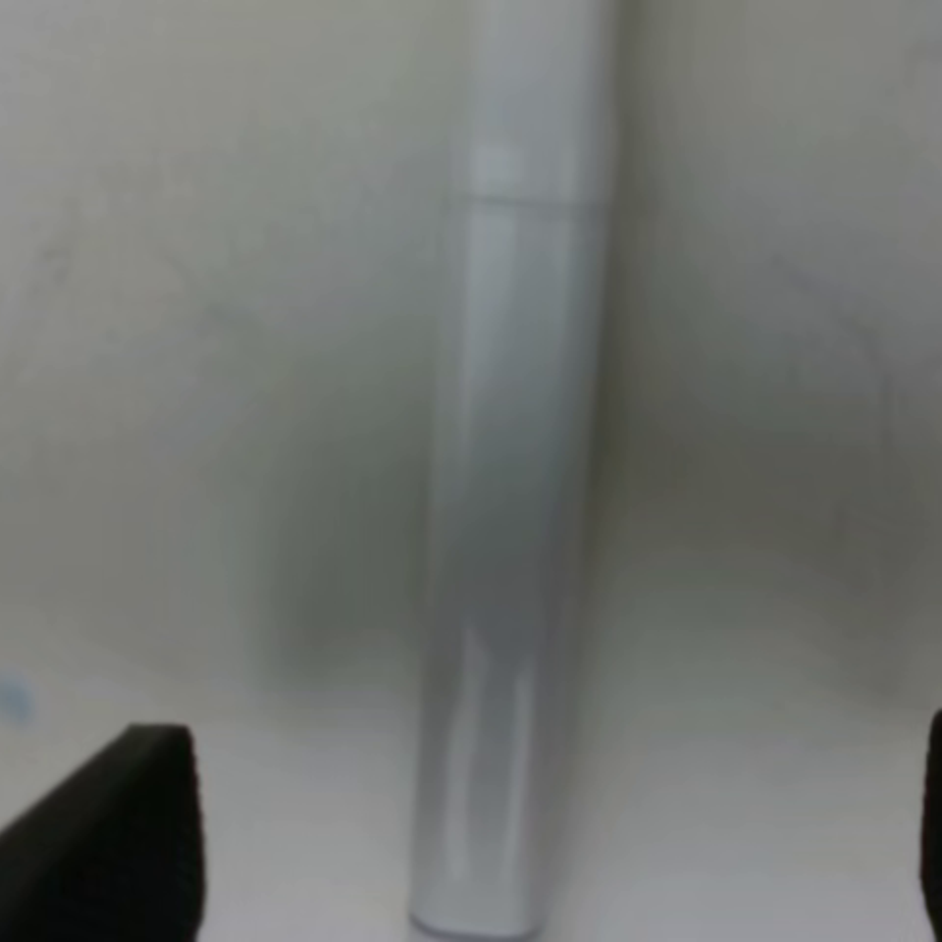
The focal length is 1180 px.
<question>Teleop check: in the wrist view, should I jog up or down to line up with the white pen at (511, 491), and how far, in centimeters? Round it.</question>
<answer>Up: 2cm.</answer>
